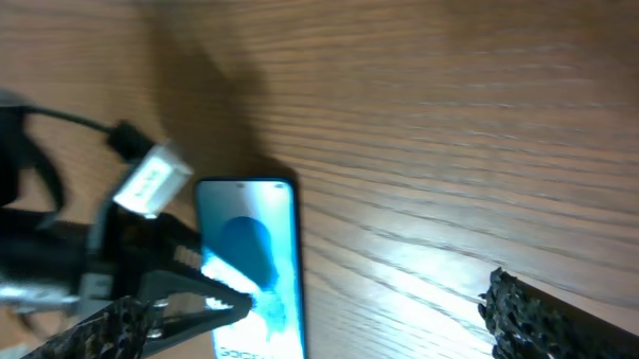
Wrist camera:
<question>From the wrist camera view, how far is the phone from the fingertips?</question>
<answer>15.4 cm.</answer>
